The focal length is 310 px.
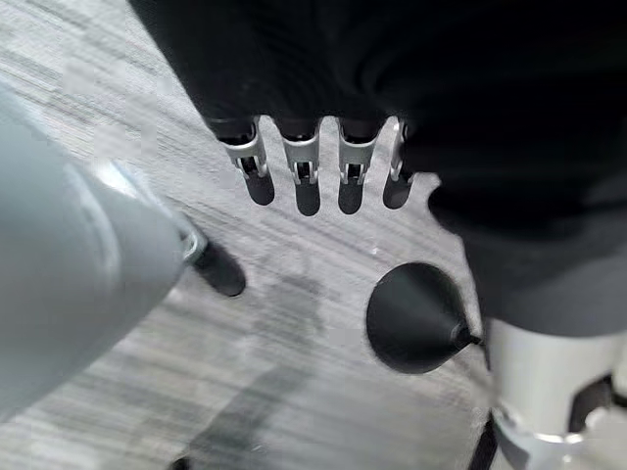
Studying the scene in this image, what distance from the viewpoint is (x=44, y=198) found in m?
0.12

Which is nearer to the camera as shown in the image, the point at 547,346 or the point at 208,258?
the point at 547,346

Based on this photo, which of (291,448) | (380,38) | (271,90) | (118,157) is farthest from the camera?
(291,448)

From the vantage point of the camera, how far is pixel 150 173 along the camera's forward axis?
498mm

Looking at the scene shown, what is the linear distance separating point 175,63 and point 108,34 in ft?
1.91

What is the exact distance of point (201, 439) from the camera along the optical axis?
53.0 centimetres

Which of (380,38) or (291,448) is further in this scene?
(291,448)

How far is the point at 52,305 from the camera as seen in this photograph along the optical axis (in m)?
0.13

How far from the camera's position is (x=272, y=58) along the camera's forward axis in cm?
6.3

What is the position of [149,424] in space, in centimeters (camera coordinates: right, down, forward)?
(-28.5, 28.7, 51.3)

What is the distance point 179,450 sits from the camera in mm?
521

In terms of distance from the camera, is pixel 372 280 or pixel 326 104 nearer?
pixel 326 104

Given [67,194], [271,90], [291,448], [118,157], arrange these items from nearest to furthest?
[271,90]
[67,194]
[118,157]
[291,448]

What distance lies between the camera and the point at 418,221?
24.48 inches

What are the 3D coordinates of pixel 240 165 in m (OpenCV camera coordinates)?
(-0.037, -0.040, 0.143)

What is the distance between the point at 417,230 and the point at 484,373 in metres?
0.35

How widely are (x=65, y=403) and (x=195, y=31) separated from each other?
64.3cm

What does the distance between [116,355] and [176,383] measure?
107 millimetres

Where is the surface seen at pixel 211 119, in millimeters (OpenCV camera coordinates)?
(-32, -39, 90)

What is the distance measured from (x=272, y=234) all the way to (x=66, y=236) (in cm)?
42.3

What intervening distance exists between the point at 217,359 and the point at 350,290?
27.1 cm

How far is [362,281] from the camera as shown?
0.60 metres

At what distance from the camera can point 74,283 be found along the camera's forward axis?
0.14 meters
